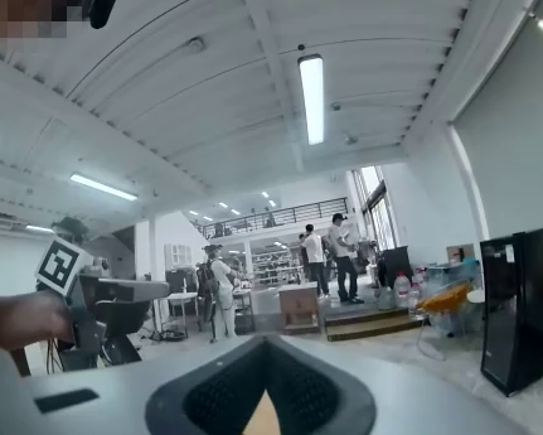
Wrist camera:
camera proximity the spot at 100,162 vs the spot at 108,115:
spot at 108,115
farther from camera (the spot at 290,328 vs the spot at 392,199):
spot at 392,199
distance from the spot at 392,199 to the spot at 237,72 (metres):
4.12
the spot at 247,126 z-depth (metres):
2.36
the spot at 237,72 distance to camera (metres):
1.59
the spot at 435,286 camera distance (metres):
1.80
